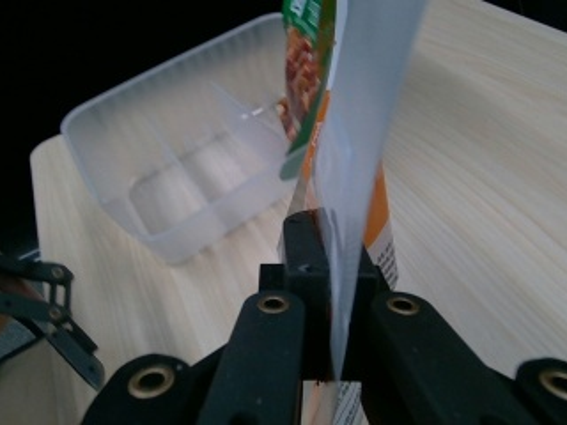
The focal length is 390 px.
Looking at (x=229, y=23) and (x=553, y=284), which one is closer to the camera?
(x=553, y=284)

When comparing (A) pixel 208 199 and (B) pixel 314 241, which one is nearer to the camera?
(B) pixel 314 241

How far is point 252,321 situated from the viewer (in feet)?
0.217

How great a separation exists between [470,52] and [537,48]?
0.225 feet

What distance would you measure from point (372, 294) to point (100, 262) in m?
0.321

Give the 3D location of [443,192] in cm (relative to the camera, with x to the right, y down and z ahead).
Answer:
(13.6, -1.7, 32.9)

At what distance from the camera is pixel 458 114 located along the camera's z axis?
0.386 meters

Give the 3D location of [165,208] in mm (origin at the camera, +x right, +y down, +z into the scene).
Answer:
(-114, -4, 370)

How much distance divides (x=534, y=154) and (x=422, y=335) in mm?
346

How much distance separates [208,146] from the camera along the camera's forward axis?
0.415m

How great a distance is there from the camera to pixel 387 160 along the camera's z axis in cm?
36.2

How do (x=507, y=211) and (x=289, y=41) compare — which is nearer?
(x=507, y=211)

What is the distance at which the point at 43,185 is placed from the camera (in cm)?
42.0

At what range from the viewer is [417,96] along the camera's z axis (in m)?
0.413

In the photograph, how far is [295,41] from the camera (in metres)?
0.346

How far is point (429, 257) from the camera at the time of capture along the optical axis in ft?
0.960

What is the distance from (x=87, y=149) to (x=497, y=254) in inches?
13.55
